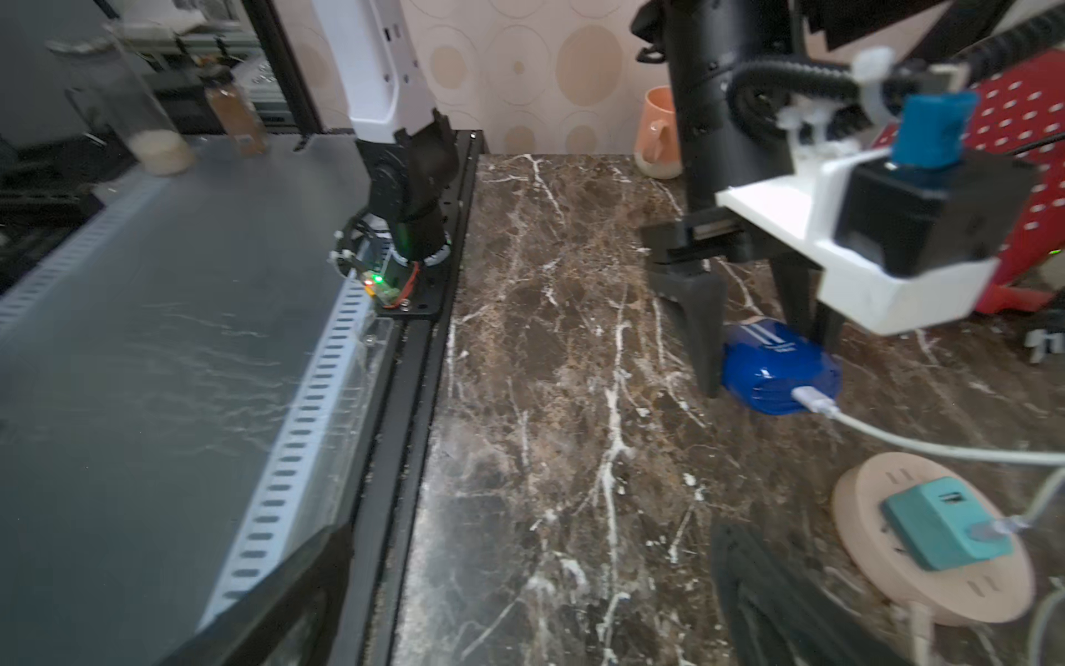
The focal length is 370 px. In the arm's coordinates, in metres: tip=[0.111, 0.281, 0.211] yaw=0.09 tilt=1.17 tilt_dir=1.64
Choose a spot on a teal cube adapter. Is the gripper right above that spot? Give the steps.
Teal cube adapter: at (933, 514)
Going straight down, the gripper lands at: (519, 621)
Error right in the picture ≈ 0.246 m
Error up in the picture ≈ 0.046 m
Picture right, in the arm's axes = (cos(yaw), sin(yaw)) = (cos(0.09), sin(0.09)) = (0.996, 0.090)
Picture up, in the arm's axes = (-sin(yaw), cos(yaw)) = (-0.090, 0.996)
Move = error right × picture right + error up × picture up = 0.246 × (0.996, 0.090) + 0.046 × (-0.090, 0.996) = (0.241, 0.068) m
New position = tip + move = (0.111, 0.281) + (0.241, 0.068) = (0.352, 0.349) m
Distance to move = √(0.241² + 0.068²) = 0.250 m
Lined up (within 0.02 m)? 0.250 ≥ 0.02, so no
